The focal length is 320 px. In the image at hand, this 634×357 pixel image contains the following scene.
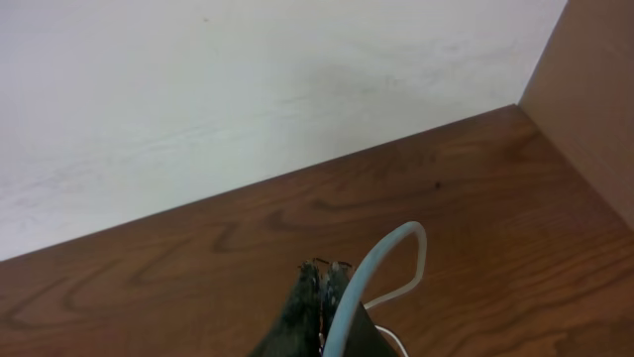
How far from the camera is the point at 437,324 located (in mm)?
395

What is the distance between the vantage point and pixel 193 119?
0.41 metres

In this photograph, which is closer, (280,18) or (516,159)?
(280,18)

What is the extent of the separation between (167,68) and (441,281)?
420mm

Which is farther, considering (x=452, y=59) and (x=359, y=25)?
(x=452, y=59)

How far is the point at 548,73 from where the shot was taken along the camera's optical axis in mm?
476

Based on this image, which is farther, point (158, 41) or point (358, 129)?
point (358, 129)

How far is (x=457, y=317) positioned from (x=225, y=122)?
1.265 ft

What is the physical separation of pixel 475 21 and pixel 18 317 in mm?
768

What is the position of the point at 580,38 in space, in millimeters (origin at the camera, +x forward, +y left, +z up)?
(410, -342, 178)

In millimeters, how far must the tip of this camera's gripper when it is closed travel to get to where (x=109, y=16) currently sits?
327

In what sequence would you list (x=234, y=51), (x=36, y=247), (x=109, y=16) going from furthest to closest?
(x=36, y=247) > (x=234, y=51) > (x=109, y=16)

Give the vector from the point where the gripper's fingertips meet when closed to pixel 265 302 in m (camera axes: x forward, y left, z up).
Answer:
(0.345, 0.066, -0.138)

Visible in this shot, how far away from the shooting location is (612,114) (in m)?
0.40

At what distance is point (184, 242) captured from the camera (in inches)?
19.99

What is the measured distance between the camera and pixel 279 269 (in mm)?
463

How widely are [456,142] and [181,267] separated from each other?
48.2cm

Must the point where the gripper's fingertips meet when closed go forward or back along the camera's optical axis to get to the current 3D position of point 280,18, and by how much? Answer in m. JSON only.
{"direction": "forward", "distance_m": 0.240}

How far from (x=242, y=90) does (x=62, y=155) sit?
241 mm

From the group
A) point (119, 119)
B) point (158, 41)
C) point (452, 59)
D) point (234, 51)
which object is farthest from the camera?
point (452, 59)

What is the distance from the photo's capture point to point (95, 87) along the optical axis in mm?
341

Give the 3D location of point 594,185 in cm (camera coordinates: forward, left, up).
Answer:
(45.7, -40.4, -1.3)

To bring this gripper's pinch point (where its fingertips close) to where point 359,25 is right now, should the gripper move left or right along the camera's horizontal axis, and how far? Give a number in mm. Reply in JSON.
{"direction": "right", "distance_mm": 51}

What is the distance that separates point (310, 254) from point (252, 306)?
107 mm

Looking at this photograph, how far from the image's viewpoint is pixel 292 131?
1.551 feet

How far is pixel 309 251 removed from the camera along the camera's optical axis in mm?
471

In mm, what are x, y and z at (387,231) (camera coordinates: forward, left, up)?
(470, -108, -80)
